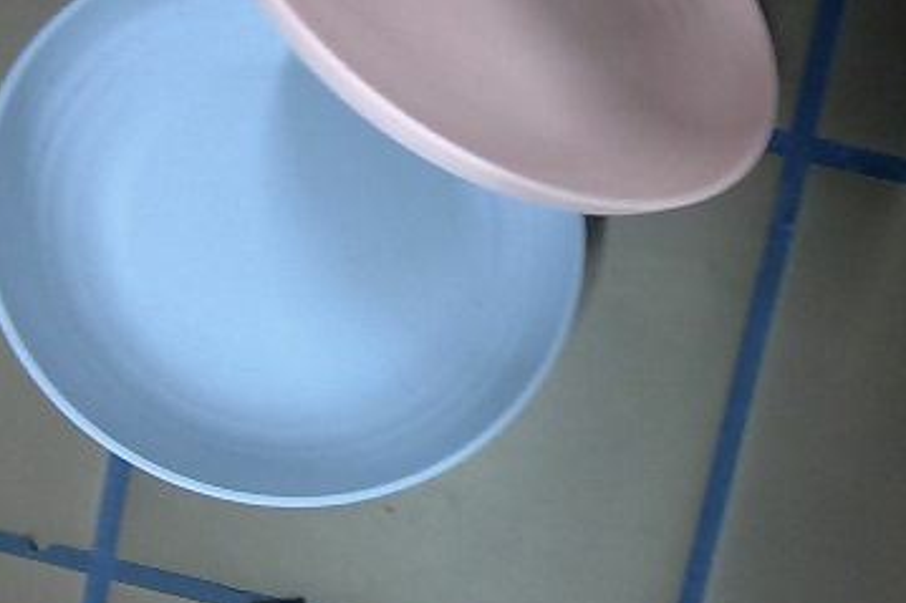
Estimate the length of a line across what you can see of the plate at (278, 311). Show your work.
Real size ~ 19.8 cm
Edges: (8, 77), (485, 442)
Size in the image = sqrt((485 - 8)**2 + (442 - 77)**2) = 601 px
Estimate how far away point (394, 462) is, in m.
0.393
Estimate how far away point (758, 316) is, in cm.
47.4
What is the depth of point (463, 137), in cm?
31.7
